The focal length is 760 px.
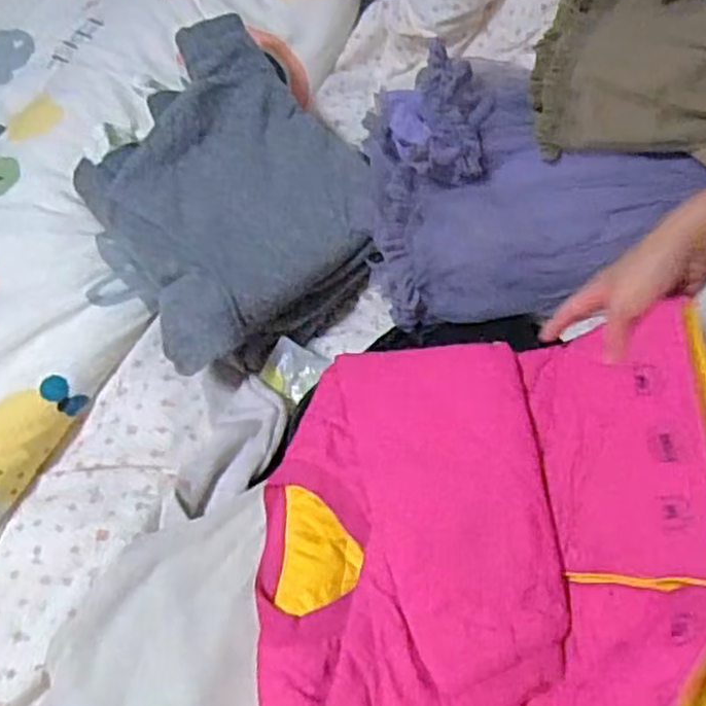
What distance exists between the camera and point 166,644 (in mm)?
649

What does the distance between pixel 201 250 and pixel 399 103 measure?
297 millimetres

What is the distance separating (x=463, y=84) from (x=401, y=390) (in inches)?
14.98

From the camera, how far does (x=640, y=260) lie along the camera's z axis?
52.0 centimetres

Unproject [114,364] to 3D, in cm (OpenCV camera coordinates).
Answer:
(-23.3, 0.5, 84.9)

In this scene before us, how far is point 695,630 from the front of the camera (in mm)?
460

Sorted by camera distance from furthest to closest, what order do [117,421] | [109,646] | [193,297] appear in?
[117,421] > [193,297] > [109,646]

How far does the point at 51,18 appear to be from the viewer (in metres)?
1.161

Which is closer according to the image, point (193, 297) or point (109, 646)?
point (109, 646)

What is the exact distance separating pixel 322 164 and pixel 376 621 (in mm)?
480

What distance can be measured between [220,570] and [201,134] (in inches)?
17.43

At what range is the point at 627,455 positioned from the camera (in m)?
0.543

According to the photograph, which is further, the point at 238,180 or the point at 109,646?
the point at 238,180

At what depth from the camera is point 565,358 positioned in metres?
0.629

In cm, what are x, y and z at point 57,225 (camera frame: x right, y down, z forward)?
(-30.8, -14.6, 89.2)

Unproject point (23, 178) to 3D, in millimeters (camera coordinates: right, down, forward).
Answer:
(-350, -201, 909)

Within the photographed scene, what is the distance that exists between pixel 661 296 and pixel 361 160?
440mm

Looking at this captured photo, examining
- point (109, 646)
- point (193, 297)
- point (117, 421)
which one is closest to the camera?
point (109, 646)

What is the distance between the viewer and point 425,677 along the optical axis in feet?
1.942

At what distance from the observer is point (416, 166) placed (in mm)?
804

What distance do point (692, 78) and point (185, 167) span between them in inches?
21.40

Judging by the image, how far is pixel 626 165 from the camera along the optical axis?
76.4 centimetres
